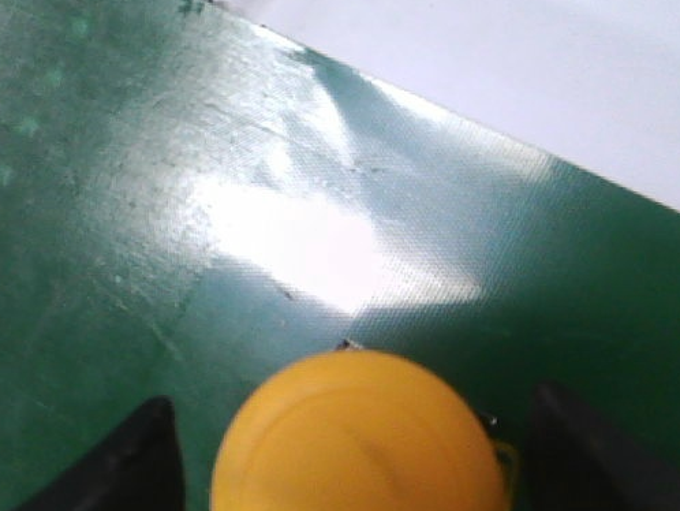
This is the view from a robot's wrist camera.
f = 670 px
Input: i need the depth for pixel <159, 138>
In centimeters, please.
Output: 17.3cm.
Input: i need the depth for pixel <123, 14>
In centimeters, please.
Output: 17.9cm.
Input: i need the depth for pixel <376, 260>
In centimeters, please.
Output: 16.1cm.
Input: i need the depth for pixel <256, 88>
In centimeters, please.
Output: 17.1cm.
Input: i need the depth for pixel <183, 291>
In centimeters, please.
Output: 16.7cm.
